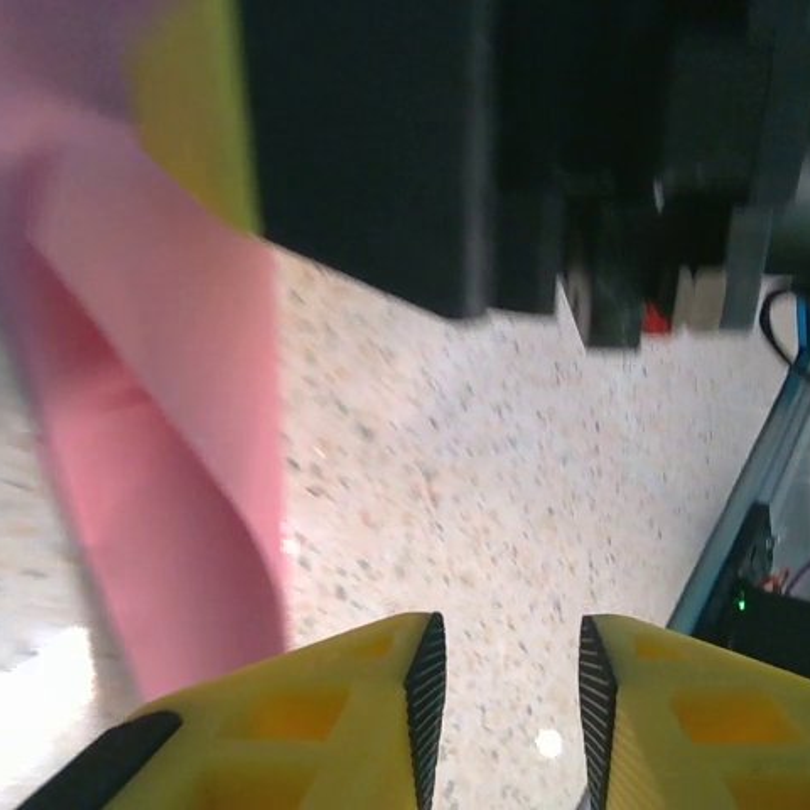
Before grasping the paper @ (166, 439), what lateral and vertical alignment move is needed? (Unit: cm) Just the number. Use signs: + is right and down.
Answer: (-7, -1)
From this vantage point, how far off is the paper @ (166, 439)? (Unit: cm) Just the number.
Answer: 13
